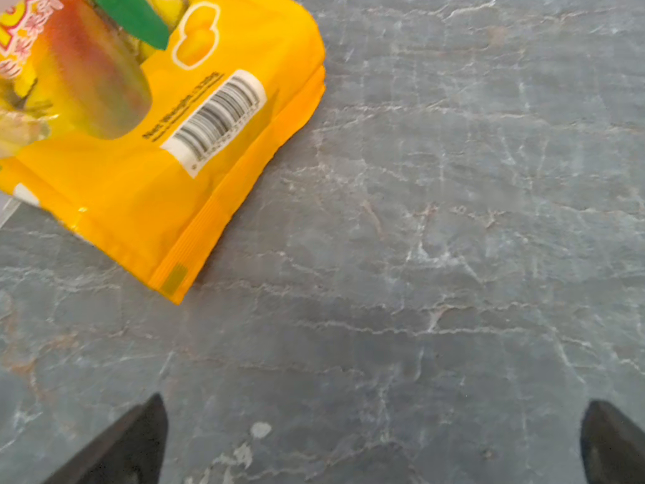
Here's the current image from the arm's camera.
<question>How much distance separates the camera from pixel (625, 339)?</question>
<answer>172 mm</answer>
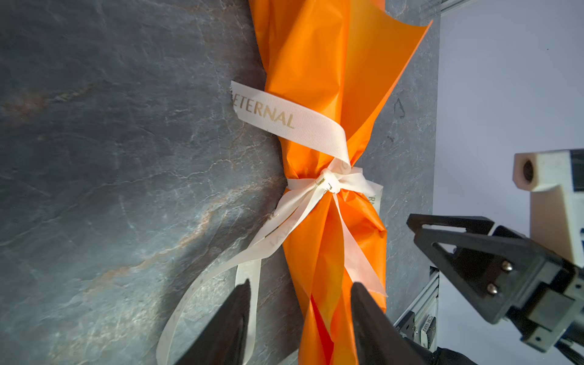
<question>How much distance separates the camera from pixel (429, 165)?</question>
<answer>524 mm</answer>
